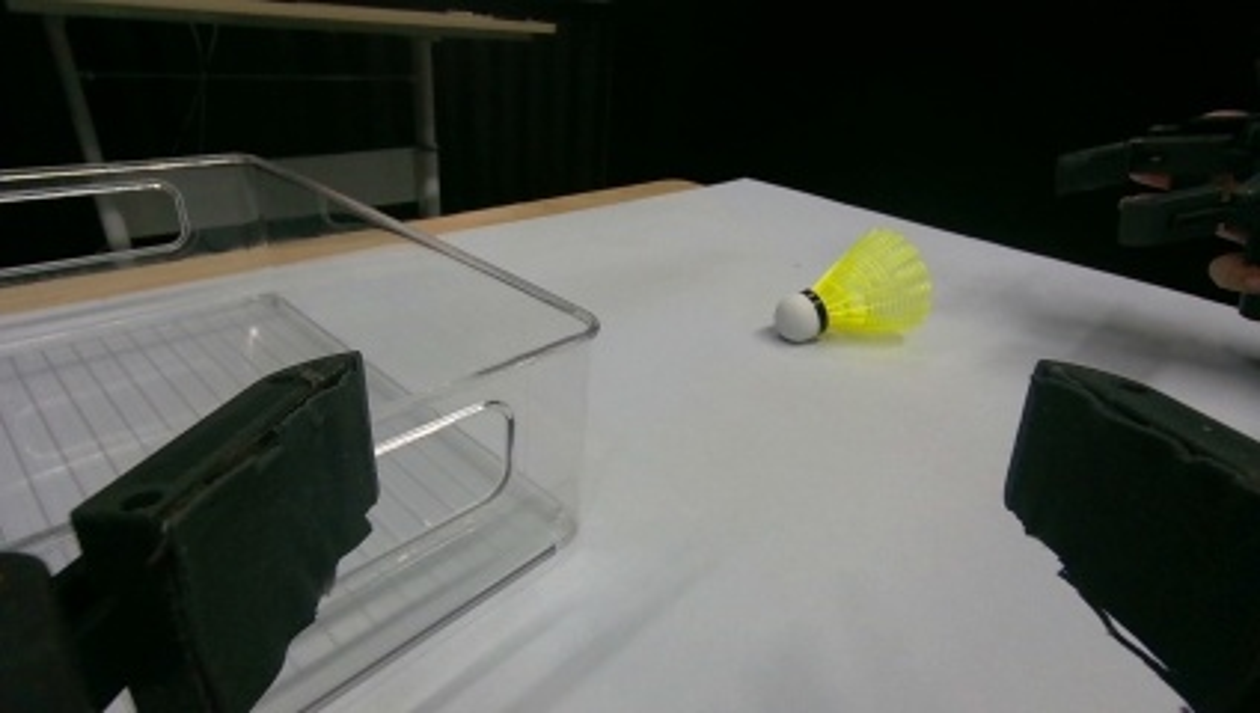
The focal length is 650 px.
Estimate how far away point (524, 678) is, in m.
0.171
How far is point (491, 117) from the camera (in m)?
2.416
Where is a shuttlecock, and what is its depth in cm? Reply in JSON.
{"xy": [869, 298], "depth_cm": 36.2}
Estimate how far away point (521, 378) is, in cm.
16.5
